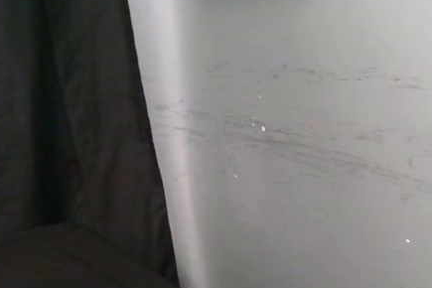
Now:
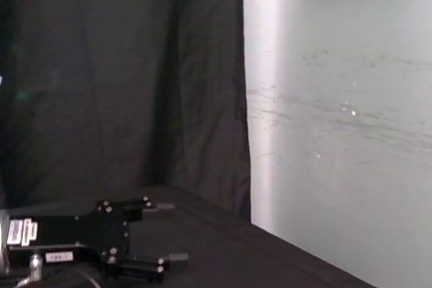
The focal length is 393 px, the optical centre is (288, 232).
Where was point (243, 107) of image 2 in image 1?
[148, 127]
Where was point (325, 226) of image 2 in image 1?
[251, 250]
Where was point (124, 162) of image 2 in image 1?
[4, 203]
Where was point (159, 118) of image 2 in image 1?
[43, 149]
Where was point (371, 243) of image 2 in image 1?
[298, 268]
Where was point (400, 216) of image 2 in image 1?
[322, 238]
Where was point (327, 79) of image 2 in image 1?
[233, 93]
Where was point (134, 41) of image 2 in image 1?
out of view
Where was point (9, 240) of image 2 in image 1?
out of view
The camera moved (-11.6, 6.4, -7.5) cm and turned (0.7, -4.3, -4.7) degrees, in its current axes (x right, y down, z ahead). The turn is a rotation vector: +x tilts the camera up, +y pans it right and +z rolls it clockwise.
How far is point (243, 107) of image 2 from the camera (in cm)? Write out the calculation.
Match in image 1: (148, 127)
Lens distortion: small
With the camera's turn undone = (148, 127) rotated by (-0.7, 4.3, 4.7) degrees = (189, 125)
Shift in x = 189 − 243 = -54 px
Pixels from centre = 189 − 288 = -99 px
Depth = (focal length × move right − pixels from centre × move ahead) / shift = (393 × (-11.6) − (-99) × (-7.5)) / (-54) = (-4558.8 − 742.5) / (-54) = -5301.3 / (-54) = 98.2 cm
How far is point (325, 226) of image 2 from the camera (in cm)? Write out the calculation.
Match in image 1: (251, 250)
Lens distortion: small
With the camera's turn undone = (251, 250) rotated by (-0.7, 4.3, 4.7) degrees = (279, 253)
Shift in x = 279 − 325 = -46 px
Pixels from centre = 279 − 288 = -9 px
Depth = (focal length × move right − pixels from centre × move ahead) / shift = (393 × (-11.6) − (-9) × (-7.5)) / (-46) = (-4558.8 − 67.5) / (-46) = -4626.3 / (-46) = 100.6 cm
